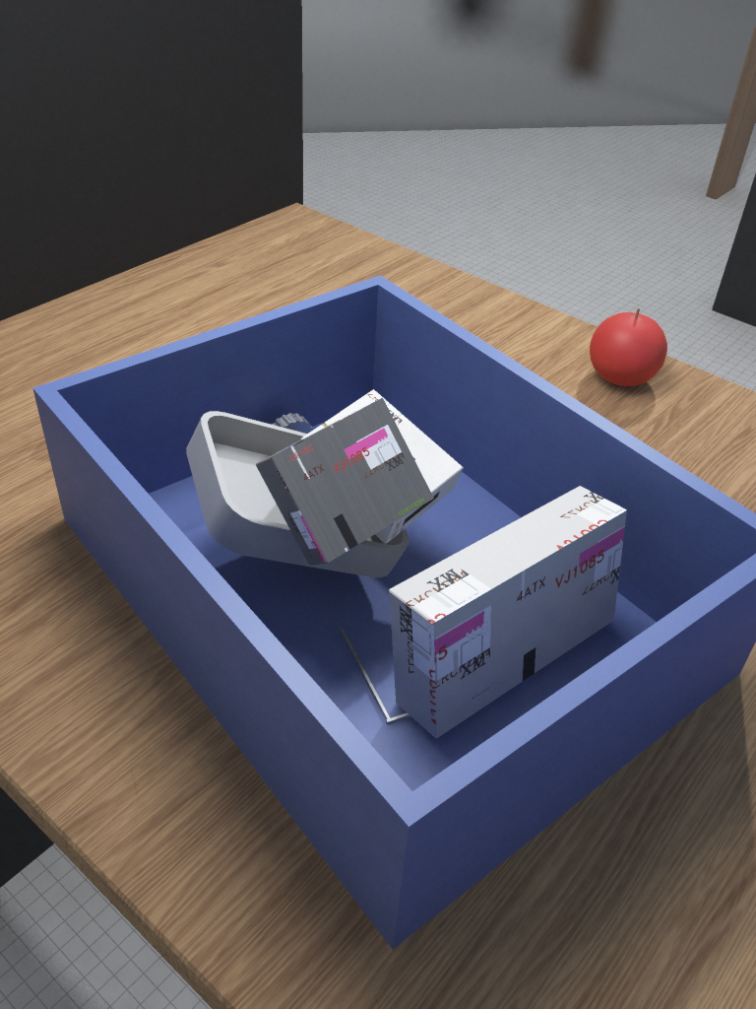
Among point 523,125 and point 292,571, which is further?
point 523,125

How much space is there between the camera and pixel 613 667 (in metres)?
0.455

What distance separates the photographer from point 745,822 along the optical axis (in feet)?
1.730

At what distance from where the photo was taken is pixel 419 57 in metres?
3.678

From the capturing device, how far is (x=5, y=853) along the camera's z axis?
1.311m

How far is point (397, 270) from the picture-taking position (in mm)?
1031

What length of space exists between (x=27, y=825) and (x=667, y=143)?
370.8 cm

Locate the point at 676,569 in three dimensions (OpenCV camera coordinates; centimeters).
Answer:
(19.8, 4.3, 60.4)

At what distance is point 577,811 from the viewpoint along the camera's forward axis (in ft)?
1.730

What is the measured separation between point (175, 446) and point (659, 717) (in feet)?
1.323

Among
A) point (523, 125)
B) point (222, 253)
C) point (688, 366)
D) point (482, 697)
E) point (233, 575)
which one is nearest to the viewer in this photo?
point (482, 697)

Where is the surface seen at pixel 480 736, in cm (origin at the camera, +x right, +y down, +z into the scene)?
(6.3, 14.3, 56.0)

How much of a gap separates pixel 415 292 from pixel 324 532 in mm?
527

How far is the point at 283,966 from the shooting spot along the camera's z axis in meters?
0.455

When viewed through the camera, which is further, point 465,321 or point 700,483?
point 465,321

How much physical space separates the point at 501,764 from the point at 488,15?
3.838 m

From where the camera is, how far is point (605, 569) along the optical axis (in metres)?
0.592
